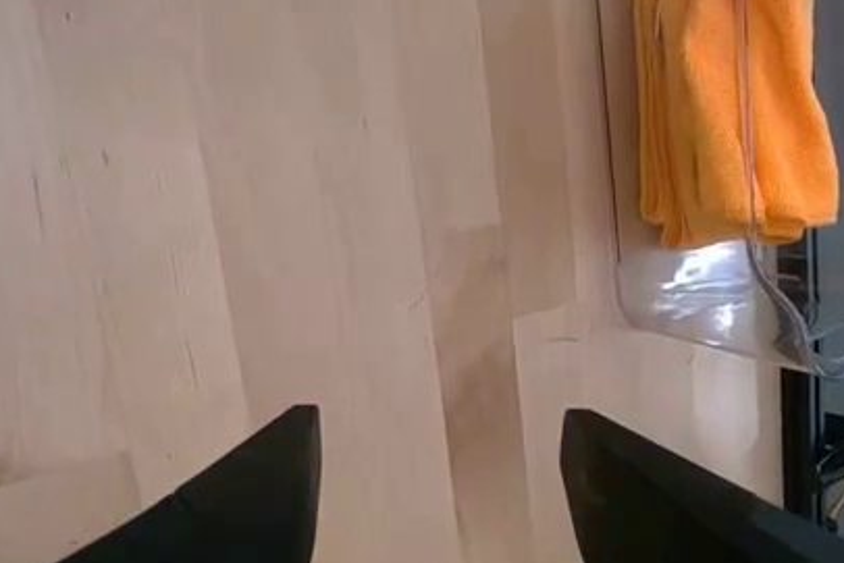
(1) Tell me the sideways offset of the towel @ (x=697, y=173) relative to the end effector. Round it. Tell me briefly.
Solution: 14 centimetres right, roughly.
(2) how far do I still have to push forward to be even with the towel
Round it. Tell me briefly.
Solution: About 24 centimetres, forward only.
